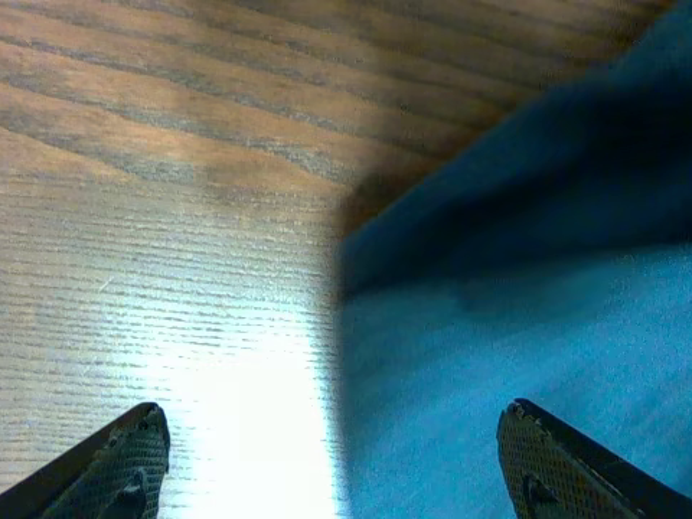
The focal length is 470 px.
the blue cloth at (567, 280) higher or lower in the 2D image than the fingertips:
Higher
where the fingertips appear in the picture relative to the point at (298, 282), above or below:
Below
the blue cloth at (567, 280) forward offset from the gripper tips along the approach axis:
97 millimeters
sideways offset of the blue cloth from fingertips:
Right by 95 millimeters
